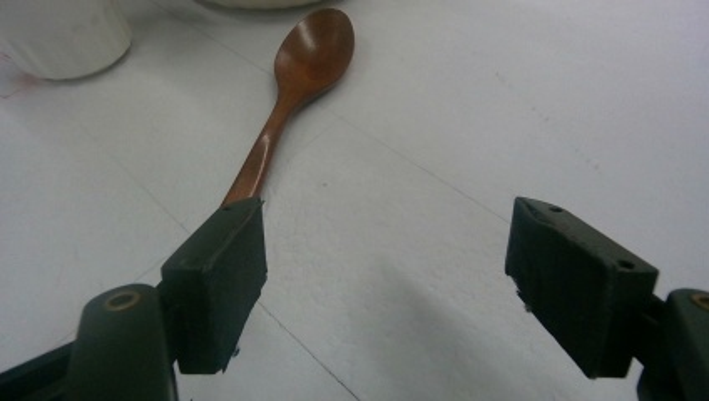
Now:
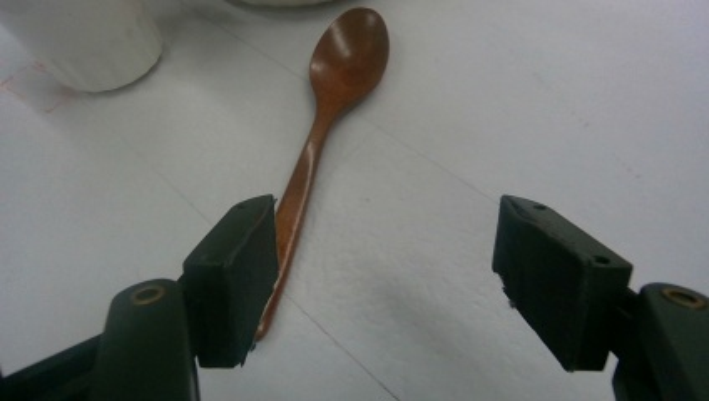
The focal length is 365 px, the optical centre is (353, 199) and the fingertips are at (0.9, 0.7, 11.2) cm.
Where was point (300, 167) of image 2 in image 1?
[255, 150]
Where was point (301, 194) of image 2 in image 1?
[254, 176]
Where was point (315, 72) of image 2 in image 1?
[279, 65]
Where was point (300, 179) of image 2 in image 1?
[254, 161]
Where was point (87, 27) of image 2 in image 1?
[49, 9]
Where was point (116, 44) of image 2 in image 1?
[80, 30]
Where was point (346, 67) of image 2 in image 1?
[311, 62]
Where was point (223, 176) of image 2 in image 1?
[179, 160]
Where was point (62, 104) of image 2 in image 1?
[22, 91]
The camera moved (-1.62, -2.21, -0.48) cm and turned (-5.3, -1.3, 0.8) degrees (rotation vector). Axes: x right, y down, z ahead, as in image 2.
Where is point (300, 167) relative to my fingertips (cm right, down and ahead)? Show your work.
Same point in image 1: (255, 150)
Lens distortion: small
With the camera's turn undone = (255, 150) rotated by (5.3, 1.3, -0.8) degrees = (261, 117)
Shift in y = 117 - 167 = -50 px
Pixels from centre = 117 - 199 = -82 px
Depth = (focal length × move down - pixels from centre × move ahead) / shift = (365 × (-2.21) - (-82) × (-0.48)) / (-50) = (-806.65 - 39.36) / (-50) = -846.01 / (-50) = 16.9 cm
Right of the camera = (x - centre x) × depth / focal length = (300 - 353) × 16.9 / 365 = -2.5 cm
Down from the camera = (y - centre y) × depth / focal length = (167 - 199) × 16.9 / 365 = -1.5 cm
From the fingertips = (right, down, depth) - fingertips = (-2.5, -1.5, 16.9) - (0.9, 0.7, 11.2) = (-3.4, -2.2, 5.7) cm
Between the fingers? no
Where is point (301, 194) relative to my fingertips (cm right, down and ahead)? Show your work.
Same point in image 1: (254, 176)
Lens distortion: small
With the camera's turn undone = (254, 176) rotated by (5.3, 1.3, -0.8) degrees = (261, 143)
Shift in y = 143 - 194 = -51 px
Pixels from centre = 143 - 199 = -56 px
Depth = (focal length × move down - pixels from centre × move ahead) / shift = (365 × (-2.21) - (-56) × (-0.48)) / (-51) = (-806.65 - 26.88) / (-51) = -833.53 / (-51) = 16.3 cm
Right of the camera = (x - centre x) × depth / focal length = (301 - 353) × 16.3 / 365 = -2.3 cm
Down from the camera = (y - centre y) × depth / focal length = (194 - 199) × 16.3 / 365 = -0.2 cm
From the fingertips = (right, down, depth) - fingertips = (-2.3, -0.2, 16.3) - (0.9, 0.7, 11.2) = (-3.2, -0.9, 5.1) cm
Between the fingers? no
